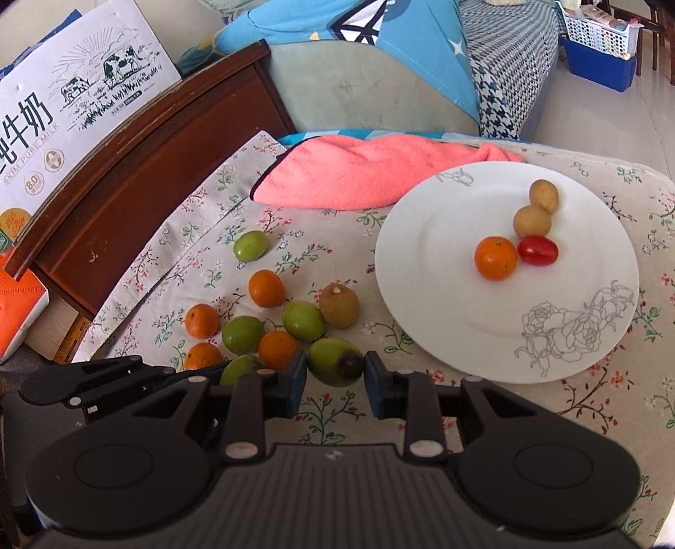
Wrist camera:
Sliding the brown kiwi-like fruit seen at (x=339, y=305) over to the wooden headboard seen at (x=139, y=169) would move it in the image in this vertical direction: up.
Horizontally in the image, the brown kiwi-like fruit seen at (x=339, y=305) is, relative to the wooden headboard seen at (x=139, y=169), to the right.
toward the wooden headboard seen at (x=139, y=169), the camera-relative depth direction for the brown kiwi-like fruit seen at (x=339, y=305): farther
